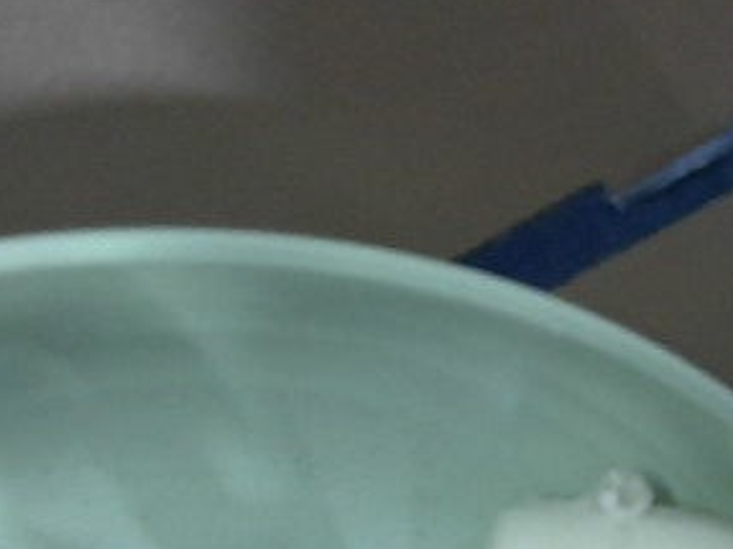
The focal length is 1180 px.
1. Estimate the camera's range to the point at 386,185. Report lengths in millimetres.
142 mm.
2. How far is the point at 151,266 from me, looking through this camera in millimetres?
116 mm.
3. Estimate how far the point at 565,190 lies from the point at 151,266 in the physical scene. Report lengths in millimetres.
53 mm.
